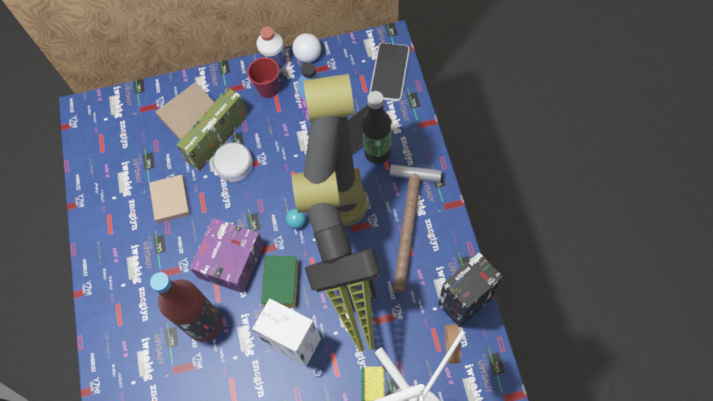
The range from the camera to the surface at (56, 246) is 230 cm.
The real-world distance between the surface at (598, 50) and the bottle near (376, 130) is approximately 141 cm.
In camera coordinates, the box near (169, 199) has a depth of 152 cm.
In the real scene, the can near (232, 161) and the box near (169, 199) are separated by 16 cm, point to point.
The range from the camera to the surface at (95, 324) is 144 cm.
